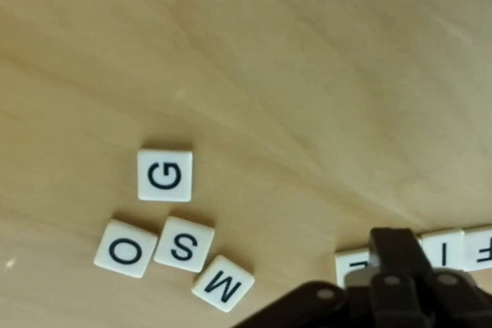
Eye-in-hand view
What does the tile at (182, 252) measure across?
A) 36 millimetres B) 19 millimetres C) 70 millimetres D) 136 millimetres
-> B)
What's the camera's distance to the tile at (182, 252)?
A) 182 millimetres B) 117 millimetres C) 75 millimetres
-> A)
